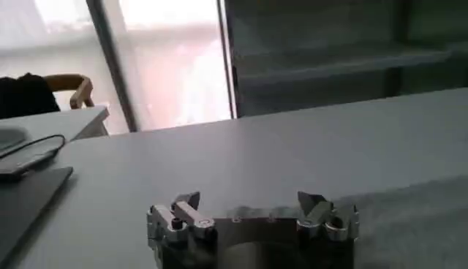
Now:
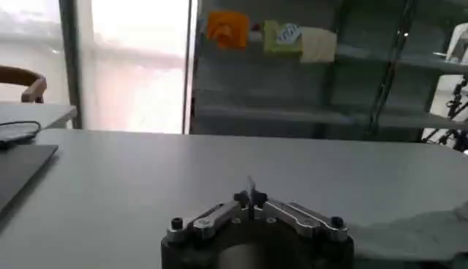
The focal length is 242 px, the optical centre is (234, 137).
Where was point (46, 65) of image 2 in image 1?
[88, 64]
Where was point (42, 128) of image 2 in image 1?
[67, 141]
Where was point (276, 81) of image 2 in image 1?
[331, 26]
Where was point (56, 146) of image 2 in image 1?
[70, 168]
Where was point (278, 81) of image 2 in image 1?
[332, 26]
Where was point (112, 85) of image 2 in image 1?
[152, 71]
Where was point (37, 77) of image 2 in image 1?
[82, 79]
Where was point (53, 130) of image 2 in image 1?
[77, 142]
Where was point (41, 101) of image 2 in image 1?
[90, 103]
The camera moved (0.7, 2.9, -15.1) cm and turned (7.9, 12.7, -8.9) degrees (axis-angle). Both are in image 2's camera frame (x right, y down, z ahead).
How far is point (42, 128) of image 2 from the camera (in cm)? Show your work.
Match in image 1: (67, 141)
Lens distortion: small
Corrected for the turn = (67, 141) rotated by (-7.9, -12.7, 8.9) degrees = (-30, 143)
Parallax in x = -30 − 42 = -72 px
Pixels from centre = -30 − 234 = -264 px
Depth = (focal length × move right − pixels from centre × move ahead) ÷ parallax = (242 × 0.7 − (-264) × (-15.1)) ÷ (-72) = (169.4 − 3986.4) ÷ (-72) = -3817 ÷ (-72) = 53.0 cm
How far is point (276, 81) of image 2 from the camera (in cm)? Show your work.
Match in image 1: (331, 26)
Lens distortion: small
Corrected for the turn = (331, 26) rotated by (-7.9, -12.7, 8.9) degrees = (282, 80)
Parallax in x = 282 − 276 = 6 px, too small to triangulate
Estimated depth ≈ 156.8 cm
